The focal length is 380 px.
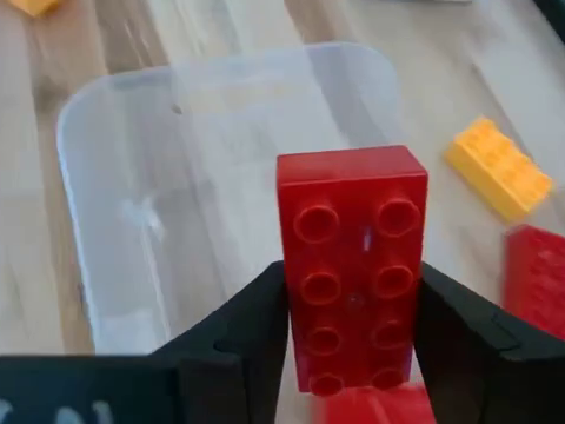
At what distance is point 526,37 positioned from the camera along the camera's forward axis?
31.5 cm

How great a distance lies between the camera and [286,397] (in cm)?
18.8

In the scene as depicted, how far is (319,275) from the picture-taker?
0.281 ft

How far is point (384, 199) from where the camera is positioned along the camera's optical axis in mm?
80

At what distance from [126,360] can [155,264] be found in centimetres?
17.9

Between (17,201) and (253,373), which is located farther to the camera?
(17,201)

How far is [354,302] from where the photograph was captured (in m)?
0.09

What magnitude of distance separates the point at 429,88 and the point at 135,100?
20.4cm

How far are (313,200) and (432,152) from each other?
8.03 inches

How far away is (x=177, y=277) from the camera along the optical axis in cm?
20.6

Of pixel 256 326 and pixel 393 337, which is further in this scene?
pixel 393 337

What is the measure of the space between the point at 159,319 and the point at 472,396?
0.16m

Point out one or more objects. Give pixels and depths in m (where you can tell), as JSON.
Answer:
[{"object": "clear tray", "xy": [161, 177]}, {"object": "red brick", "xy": [352, 265], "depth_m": 0.086}]

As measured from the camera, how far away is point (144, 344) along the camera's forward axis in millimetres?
191

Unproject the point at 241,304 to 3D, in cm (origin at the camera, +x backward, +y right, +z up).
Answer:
(-7.8, -0.8, -1.9)

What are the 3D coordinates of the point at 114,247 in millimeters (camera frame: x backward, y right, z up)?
(-208, -88, -19)

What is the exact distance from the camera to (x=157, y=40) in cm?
26.5

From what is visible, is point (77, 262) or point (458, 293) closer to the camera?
point (458, 293)
